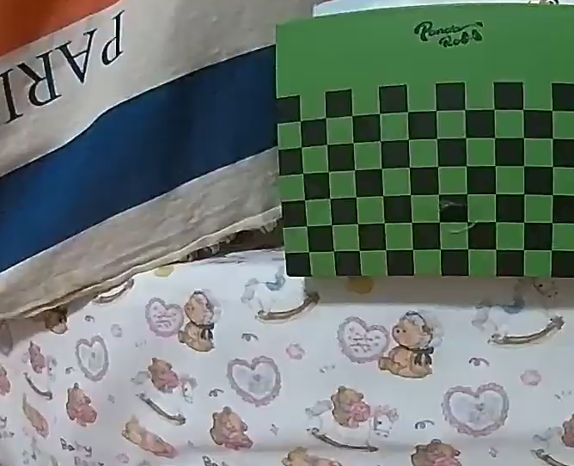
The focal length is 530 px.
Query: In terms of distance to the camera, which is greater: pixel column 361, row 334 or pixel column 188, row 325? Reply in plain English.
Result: Pixel column 188, row 325 lies farther out.
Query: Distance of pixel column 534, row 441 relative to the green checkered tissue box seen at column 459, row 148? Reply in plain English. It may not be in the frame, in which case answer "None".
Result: I get 164 mm.
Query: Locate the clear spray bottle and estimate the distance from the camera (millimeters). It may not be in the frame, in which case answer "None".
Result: None
